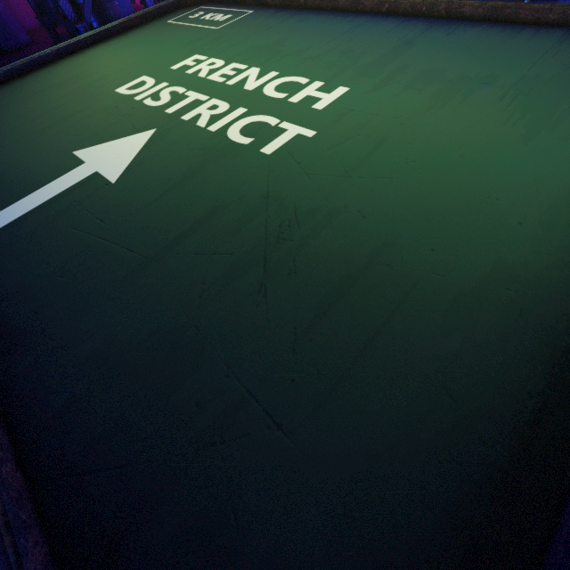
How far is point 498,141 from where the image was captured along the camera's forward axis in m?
1.98

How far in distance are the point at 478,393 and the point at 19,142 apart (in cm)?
464

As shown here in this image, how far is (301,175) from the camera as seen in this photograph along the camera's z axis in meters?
2.08

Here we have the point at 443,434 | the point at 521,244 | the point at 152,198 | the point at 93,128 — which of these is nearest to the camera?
the point at 443,434

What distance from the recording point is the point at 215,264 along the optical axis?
5.64ft

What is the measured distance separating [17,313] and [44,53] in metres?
5.37

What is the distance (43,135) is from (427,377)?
4285 millimetres

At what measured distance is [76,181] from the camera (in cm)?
249

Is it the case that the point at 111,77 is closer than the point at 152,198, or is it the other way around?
the point at 152,198

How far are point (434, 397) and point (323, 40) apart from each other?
4.21 metres

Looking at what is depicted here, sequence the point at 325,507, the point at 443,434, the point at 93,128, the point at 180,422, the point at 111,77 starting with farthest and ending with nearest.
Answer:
the point at 111,77
the point at 93,128
the point at 180,422
the point at 443,434
the point at 325,507

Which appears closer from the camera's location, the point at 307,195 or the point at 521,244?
the point at 521,244

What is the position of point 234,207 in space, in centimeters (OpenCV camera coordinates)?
(-35, -54, 199)

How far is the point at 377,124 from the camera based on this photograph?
2314 millimetres

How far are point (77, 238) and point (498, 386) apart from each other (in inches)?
103

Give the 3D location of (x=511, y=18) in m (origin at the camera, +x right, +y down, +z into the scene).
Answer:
(2.41, -2.84, 3.03)

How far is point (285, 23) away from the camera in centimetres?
411

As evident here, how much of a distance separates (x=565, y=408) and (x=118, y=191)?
2.96 m

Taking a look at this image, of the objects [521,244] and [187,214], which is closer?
[521,244]

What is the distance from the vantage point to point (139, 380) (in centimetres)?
137

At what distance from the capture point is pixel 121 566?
3.26 ft

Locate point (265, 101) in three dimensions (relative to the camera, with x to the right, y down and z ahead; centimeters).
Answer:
(-19, -181, 282)

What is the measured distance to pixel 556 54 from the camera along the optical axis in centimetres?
253
